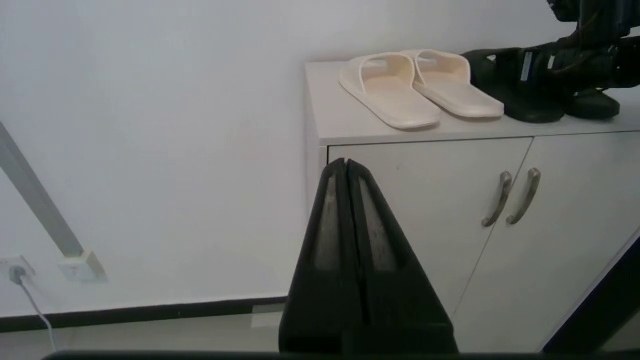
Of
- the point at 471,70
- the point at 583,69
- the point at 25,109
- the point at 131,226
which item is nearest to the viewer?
the point at 583,69

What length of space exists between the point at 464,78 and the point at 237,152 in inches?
14.42

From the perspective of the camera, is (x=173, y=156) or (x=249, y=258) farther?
(x=249, y=258)

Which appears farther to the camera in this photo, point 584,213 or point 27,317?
point 27,317

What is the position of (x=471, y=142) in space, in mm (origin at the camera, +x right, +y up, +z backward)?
(151, 39, -315)

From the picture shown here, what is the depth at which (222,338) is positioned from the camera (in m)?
0.768

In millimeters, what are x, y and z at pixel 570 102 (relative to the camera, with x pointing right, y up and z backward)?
(265, 83, -334)

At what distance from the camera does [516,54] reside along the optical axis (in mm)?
359

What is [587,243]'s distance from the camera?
43.2 centimetres

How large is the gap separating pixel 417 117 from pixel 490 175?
11.5 centimetres

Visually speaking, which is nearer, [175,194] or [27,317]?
[175,194]

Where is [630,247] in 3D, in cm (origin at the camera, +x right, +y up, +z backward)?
(44.8, -9.4, -45.6)

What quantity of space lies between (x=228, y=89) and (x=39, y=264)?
1.808 feet

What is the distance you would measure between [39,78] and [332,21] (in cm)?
42.7

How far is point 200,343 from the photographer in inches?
29.84

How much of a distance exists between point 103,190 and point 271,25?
0.410 meters

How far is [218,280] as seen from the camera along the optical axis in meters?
0.738

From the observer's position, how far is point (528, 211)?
385 millimetres

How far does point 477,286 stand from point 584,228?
15.6cm

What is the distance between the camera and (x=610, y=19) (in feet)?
0.883

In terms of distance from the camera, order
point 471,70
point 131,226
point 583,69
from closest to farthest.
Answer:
point 583,69 < point 471,70 < point 131,226

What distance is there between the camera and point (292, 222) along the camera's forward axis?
66.1cm

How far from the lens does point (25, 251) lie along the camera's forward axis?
63.2 centimetres
